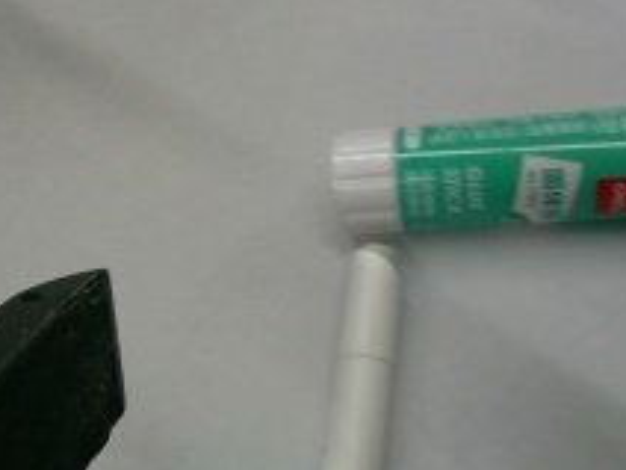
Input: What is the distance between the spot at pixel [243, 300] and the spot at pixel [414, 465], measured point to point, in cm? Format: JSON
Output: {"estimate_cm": 6}
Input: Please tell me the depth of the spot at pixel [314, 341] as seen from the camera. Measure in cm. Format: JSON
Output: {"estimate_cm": 15}
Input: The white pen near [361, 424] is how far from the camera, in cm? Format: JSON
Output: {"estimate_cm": 13}
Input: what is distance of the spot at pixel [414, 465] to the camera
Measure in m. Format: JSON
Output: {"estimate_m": 0.13}
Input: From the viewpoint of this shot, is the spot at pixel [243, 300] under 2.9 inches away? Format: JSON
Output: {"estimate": false}
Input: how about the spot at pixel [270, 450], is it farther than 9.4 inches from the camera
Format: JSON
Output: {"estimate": false}
